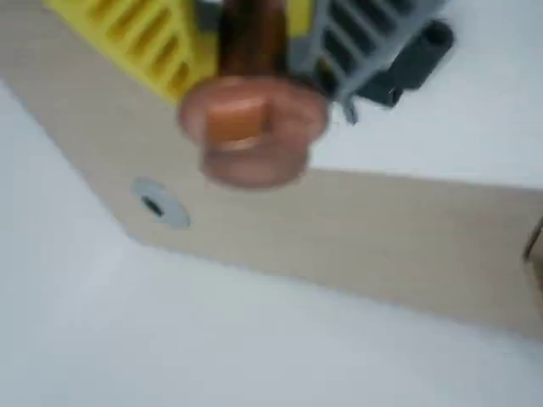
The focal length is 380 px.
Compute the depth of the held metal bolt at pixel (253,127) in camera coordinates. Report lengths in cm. 7.0 centimetres
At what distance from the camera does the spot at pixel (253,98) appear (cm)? 7.1 centimetres
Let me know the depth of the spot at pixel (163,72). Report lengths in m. 0.082 metres
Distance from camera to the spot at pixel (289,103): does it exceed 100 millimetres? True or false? false
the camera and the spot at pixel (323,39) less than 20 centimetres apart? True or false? true
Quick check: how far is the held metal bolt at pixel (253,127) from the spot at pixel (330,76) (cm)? 2.3 centimetres
